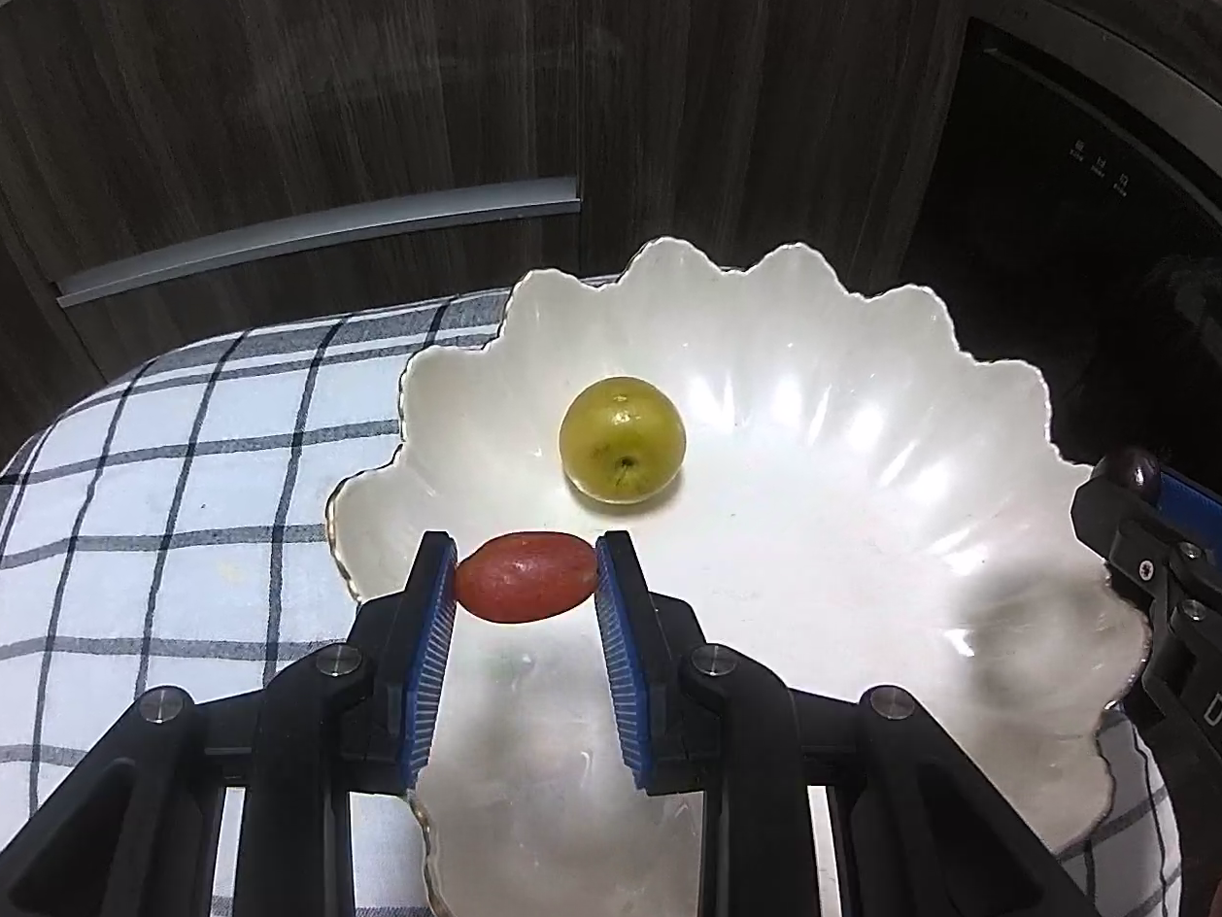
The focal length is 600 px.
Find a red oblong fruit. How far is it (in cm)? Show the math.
Location: (523, 576)
Opposite edges: (526, 531), (526, 622)
Span in pixels = 622 - 531 = 91 px
True span ≈ 1.8 cm
Depth = focal length · true span / span in pixels = 600 · 1.8 / 91 = 11.9 cm
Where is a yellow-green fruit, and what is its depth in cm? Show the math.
Location: (620, 435)
Opposite edges: (622, 377), (622, 503)
Span in pixels = 503 - 377 = 126 px
True span ≈ 4.7 cm
Depth = focal length · true span / span in pixels = 600 · 4.7 / 126 = 22.4 cm
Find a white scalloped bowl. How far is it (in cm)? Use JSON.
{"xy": [863, 519], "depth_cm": 22.2}
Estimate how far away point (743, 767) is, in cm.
5.3
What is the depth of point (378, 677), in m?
0.07
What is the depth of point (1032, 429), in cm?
18.1
